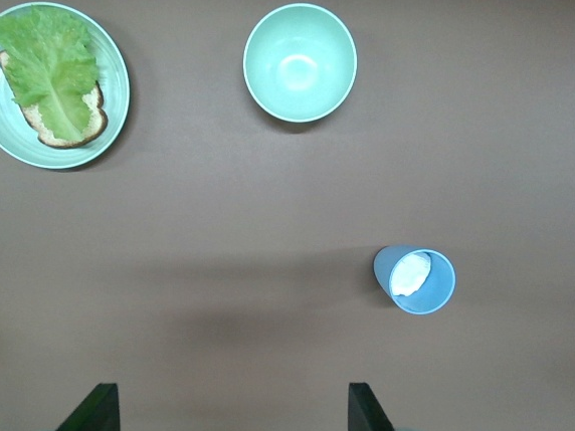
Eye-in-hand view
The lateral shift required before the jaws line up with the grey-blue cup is 22.9 cm to the right.
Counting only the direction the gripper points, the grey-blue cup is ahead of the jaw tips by 32.2 cm.
